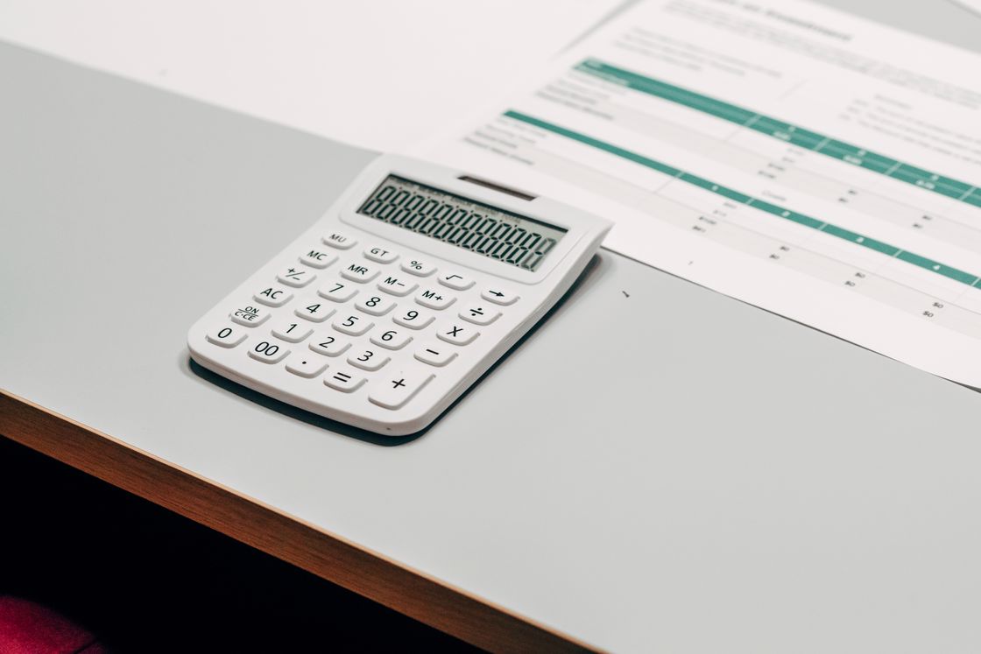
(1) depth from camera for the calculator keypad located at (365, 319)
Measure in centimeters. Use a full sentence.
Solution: Looking through the camera, the calculator keypad located at (365, 319) is about 63.1 centimeters away.
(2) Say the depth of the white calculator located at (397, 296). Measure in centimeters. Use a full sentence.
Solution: The range from the camera to the white calculator located at (397, 296) is 64.4 centimeters.
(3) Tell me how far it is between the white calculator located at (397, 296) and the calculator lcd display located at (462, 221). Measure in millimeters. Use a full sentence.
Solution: Measured in 3D, the distance from the white calculator located at (397, 296) to the calculator lcd display located at (462, 221) is 55 millimeters.
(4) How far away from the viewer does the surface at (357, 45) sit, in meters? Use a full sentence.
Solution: Seen from the camera, the surface at (357, 45) lies at a depth of 0.875 meters.
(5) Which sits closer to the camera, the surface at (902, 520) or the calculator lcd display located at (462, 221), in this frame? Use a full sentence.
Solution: Weighing the surface at (902, 520) against the calculator lcd display located at (462, 221) for camera distance, the nearer is the surface at (902, 520).
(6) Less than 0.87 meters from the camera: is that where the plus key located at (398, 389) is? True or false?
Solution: true
